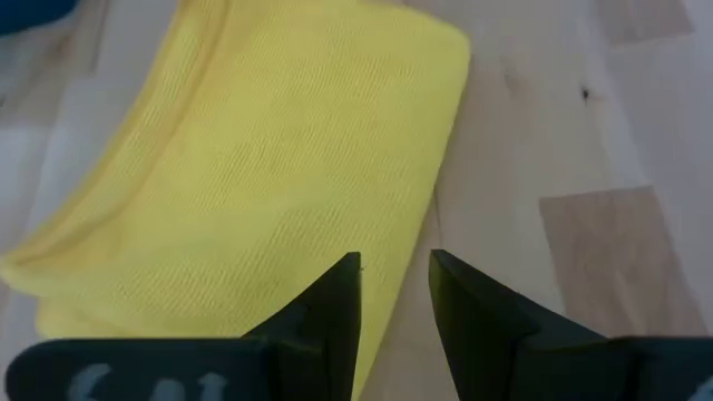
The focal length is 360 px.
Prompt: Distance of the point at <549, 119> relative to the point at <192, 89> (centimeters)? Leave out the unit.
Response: 18.3

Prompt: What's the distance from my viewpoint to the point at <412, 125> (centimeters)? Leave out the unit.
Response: 17.3

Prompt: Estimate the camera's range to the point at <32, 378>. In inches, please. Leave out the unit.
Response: 1.4

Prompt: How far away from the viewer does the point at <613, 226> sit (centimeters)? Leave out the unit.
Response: 14.6

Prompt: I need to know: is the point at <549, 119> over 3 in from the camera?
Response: Yes

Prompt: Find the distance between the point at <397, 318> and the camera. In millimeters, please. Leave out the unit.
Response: 148

